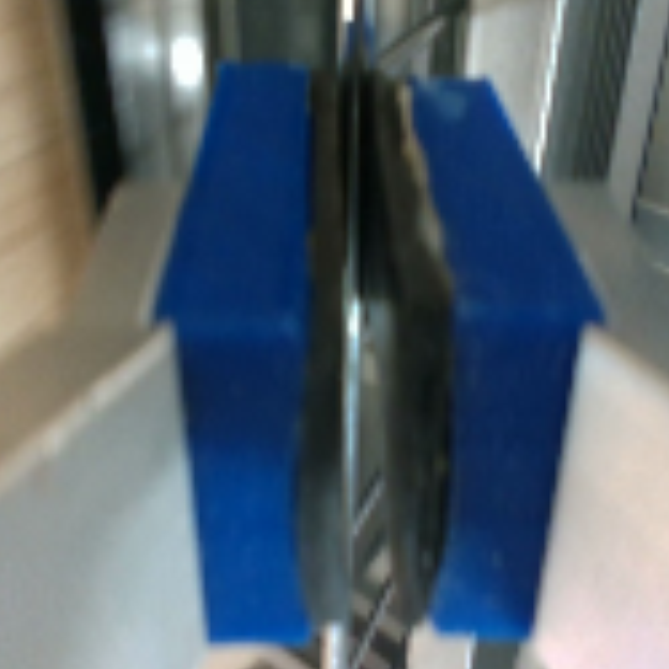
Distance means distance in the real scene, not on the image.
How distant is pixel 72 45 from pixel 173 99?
0.075 ft

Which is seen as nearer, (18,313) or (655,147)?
(18,313)

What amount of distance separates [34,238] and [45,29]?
1.41 inches

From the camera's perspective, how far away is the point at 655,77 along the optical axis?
0.304 metres

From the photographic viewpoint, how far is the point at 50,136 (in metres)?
0.156

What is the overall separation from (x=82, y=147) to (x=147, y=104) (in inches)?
0.64

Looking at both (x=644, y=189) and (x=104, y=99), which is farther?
(x=644, y=189)

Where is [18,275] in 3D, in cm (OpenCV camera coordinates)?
(-7.4, -1.0, 15.7)

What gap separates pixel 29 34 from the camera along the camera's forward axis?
5.70 inches

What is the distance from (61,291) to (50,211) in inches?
0.64

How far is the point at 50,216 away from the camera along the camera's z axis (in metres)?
0.161

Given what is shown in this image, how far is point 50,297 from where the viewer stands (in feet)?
0.545

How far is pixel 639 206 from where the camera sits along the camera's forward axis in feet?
1.079

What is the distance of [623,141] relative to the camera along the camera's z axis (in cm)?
30.9

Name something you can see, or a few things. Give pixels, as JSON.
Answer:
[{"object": "handle", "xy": [355, 393]}]

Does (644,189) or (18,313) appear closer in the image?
(18,313)

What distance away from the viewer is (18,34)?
142 millimetres

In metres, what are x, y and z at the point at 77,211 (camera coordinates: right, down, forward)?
(-0.065, -0.023, 0.168)
